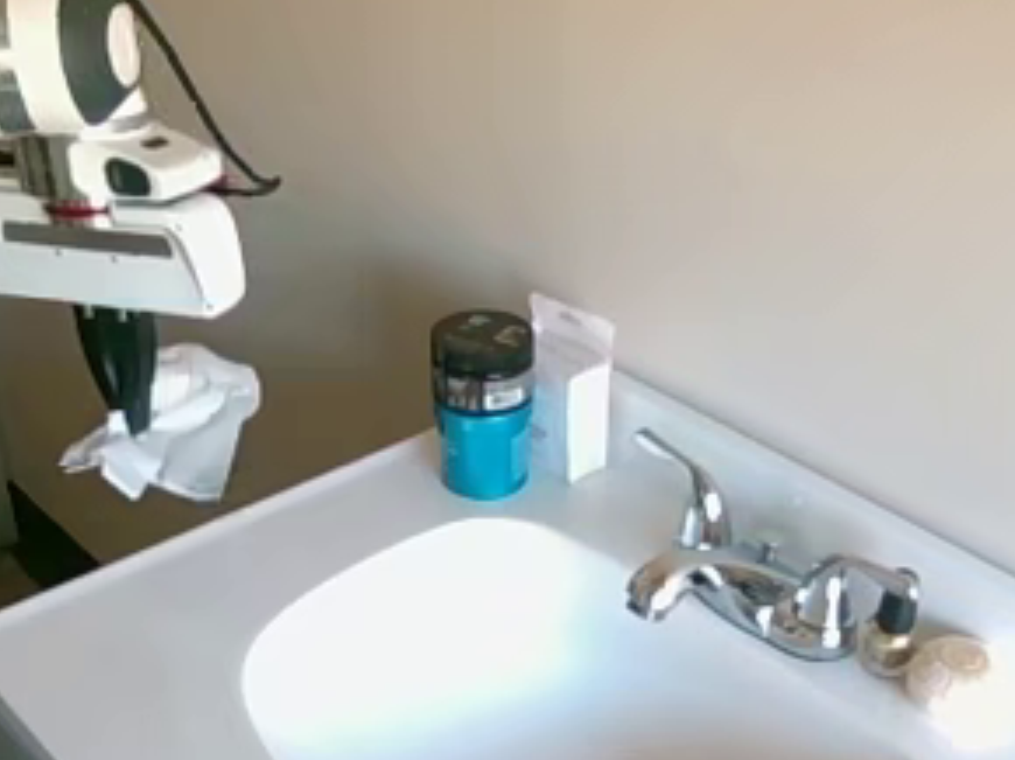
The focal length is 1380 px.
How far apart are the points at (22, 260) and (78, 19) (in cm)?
23.3
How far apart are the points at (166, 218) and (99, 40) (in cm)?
12.8
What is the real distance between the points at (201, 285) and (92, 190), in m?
0.085
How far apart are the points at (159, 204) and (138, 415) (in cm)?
17.6
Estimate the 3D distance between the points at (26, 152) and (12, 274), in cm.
11.2
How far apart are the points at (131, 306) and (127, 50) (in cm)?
17.7
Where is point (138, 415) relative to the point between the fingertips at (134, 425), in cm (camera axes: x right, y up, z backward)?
0.7, 0.6, 1.4
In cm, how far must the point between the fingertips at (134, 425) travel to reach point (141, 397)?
2.7
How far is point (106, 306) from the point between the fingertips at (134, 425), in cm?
9.2
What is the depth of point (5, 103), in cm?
75.1
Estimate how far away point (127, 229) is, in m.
0.883
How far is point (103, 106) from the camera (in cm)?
77.4
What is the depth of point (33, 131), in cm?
77.3
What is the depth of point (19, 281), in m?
0.938
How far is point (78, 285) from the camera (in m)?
0.919
